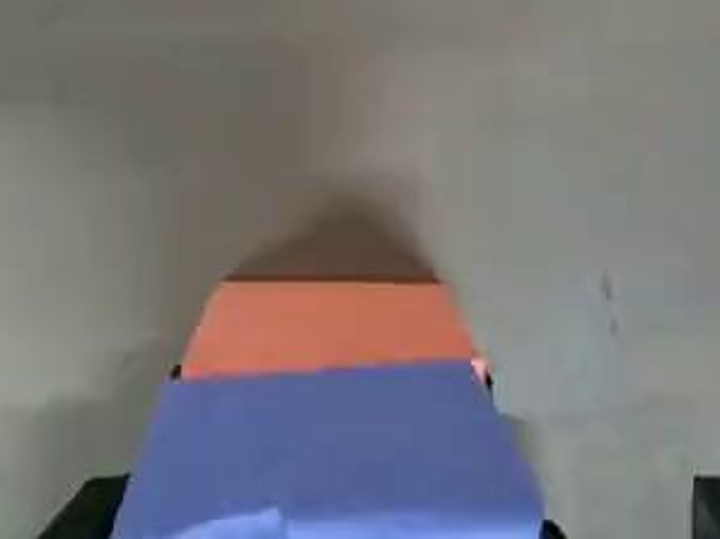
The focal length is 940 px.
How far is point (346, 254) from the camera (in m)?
0.24
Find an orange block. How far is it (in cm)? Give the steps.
Position in the image: (264, 327)
Endpoints: (199, 328), (465, 328)
Size in the image = 465 - 199 = 266 px
Real size ≈ 5.6 cm
Distance from the camera = focal length × real size / size in the image = 940 × 5.6 / 266 = 19.8 cm
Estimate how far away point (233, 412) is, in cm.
14.7
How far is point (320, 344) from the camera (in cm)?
18.5
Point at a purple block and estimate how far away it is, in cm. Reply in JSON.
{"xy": [329, 532], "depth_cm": 11.5}
